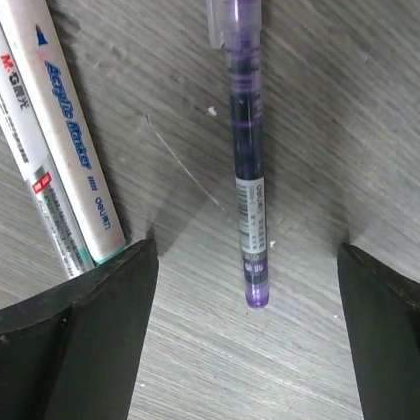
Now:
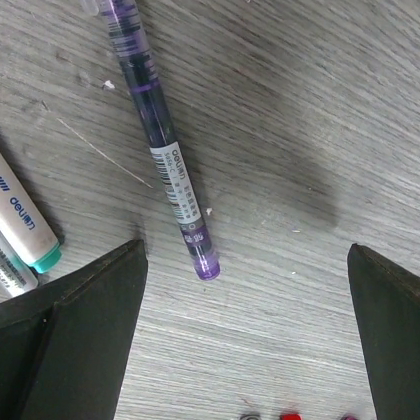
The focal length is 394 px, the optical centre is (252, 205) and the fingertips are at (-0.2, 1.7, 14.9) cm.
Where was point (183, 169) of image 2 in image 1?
[262, 204]
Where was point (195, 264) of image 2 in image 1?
[247, 290]
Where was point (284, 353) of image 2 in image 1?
[305, 388]
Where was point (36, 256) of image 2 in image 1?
[104, 254]
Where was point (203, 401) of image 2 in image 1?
[216, 414]
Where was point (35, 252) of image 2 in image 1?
[105, 250]
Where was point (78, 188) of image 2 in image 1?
[156, 198]
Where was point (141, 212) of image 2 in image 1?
[208, 231]
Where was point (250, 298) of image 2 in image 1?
[288, 330]
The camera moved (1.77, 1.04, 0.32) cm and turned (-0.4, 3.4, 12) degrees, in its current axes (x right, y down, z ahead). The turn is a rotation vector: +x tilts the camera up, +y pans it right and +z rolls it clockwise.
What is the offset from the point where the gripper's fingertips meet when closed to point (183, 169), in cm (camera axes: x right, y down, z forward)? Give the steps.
Same point in image 1: (262, 204)
Lens distortion: small
Corrected for the turn = (262, 204) rotated by (0.4, -3.4, -12) degrees = (238, 202)
Parallax in x = 238 - 183 = 55 px
Pixels from centre = 238 - 252 = -14 px
Depth = (focal length × move right - pixels from centre × move ahead) / parallax = (394 × 1.77 - (-14) × 0.32) / 55 = (697.38 - (-4.48)) / 55 = 701.86 / 55 = 12.8 cm
Right of the camera = (x - centre x) × depth / focal length = (183 - 252) × 12.8 / 394 = -2.2 cm
Down from the camera = (y - centre y) × depth / focal length = (169 - 205) × 12.8 / 394 = -1.2 cm
From the fingertips = (right, down, depth) - fingertips = (-2.2, -1.2, 12.8) - (-0.2, 1.7, 14.9) = (-2.0, -2.9, -2.1) cm
Is that point where the fingertips would close? no
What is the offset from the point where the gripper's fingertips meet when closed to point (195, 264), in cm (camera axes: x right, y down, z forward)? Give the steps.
Same point in image 1: (247, 290)
Lens distortion: small
Corrected for the turn = (247, 290) rotated by (0.4, -3.4, -12) degrees = (241, 289)
Parallax in x = 241 - 195 = 46 px
Pixels from centre = 241 - 252 = -11 px
Depth = (focal length × move right - pixels from centre × move ahead) / parallax = (394 × 1.77 - (-11) × 0.32) / 46 = (697.38 - (-3.52)) / 46 = 700.9 / 46 = 15.2 cm
Right of the camera = (x - centre x) × depth / focal length = (195 - 252) × 15.2 / 394 = -2.2 cm
Down from the camera = (y - centre y) × depth / focal length = (264 - 205) × 15.2 / 394 = 2.3 cm
From the fingertips = (right, down, depth) - fingertips = (-2.2, 2.3, 15.2) - (-0.2, 1.7, 14.9) = (-2.0, 0.6, 0.3) cm
Is that point where the fingertips would close? yes
